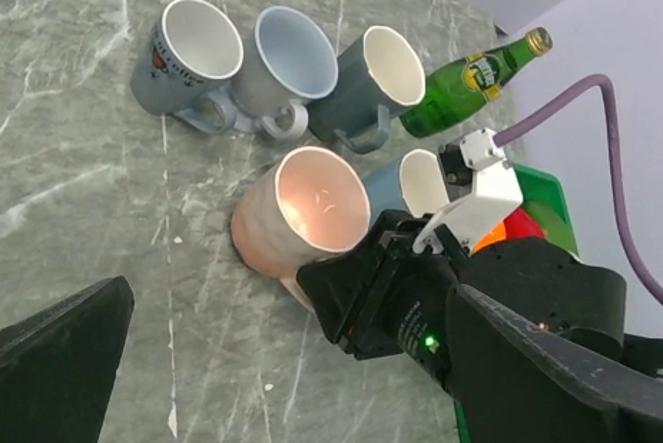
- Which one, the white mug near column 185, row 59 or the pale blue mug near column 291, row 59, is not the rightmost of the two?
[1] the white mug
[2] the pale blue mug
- [1]
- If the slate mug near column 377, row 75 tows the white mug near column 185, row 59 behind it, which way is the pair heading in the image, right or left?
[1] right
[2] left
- [1]
